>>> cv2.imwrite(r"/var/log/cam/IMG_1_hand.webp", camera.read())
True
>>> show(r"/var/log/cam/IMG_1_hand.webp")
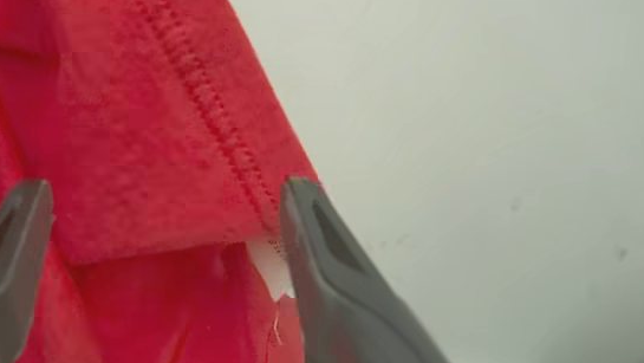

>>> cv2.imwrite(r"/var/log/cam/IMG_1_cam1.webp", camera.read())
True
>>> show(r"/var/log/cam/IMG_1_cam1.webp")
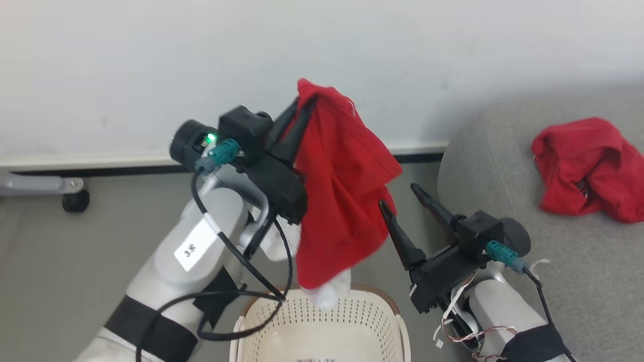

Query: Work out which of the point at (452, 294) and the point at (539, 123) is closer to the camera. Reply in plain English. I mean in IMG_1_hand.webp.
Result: Pretty sure it's the point at (539, 123).
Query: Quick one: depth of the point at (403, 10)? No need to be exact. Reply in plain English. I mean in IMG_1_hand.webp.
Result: 528 millimeters or so.
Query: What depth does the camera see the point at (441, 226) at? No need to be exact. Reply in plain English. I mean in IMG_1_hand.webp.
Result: 610 millimeters from the camera.
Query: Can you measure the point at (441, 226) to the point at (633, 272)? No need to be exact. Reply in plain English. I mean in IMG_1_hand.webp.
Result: Straight line: 164 millimeters.
